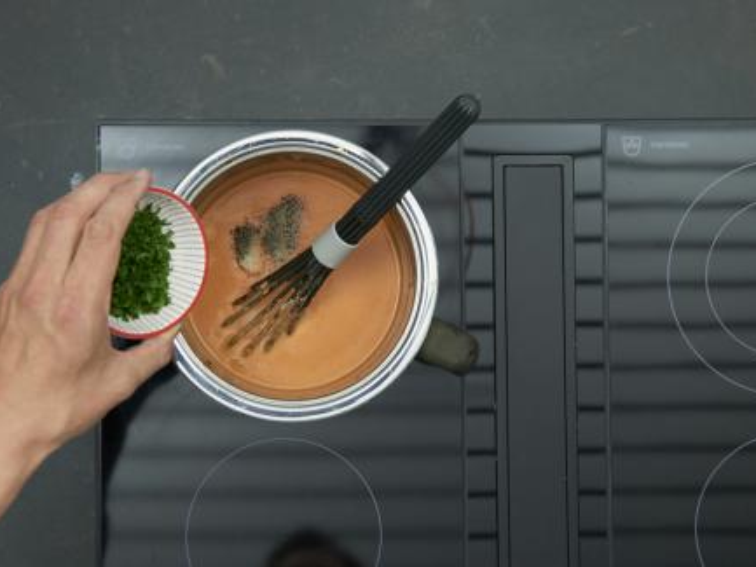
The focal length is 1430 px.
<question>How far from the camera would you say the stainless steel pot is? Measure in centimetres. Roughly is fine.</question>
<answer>Estimated at 103 cm.</answer>
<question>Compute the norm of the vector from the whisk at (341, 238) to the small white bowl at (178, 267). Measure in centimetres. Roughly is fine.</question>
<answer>About 12 cm.</answer>
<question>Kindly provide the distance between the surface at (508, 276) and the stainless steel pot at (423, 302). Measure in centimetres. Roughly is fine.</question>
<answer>Around 11 cm, point to point.</answer>
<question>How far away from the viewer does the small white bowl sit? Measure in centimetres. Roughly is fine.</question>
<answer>Approximately 102 cm.</answer>
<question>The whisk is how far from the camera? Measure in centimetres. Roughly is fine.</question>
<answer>That's 102 cm.</answer>
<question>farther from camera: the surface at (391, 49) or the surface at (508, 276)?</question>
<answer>The surface at (391, 49) is deeper.</answer>
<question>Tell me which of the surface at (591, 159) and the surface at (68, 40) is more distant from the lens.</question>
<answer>The more distant is the surface at (68, 40).</answer>
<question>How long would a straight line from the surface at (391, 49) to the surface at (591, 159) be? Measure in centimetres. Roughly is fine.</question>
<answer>Looks like 37 cm.</answer>
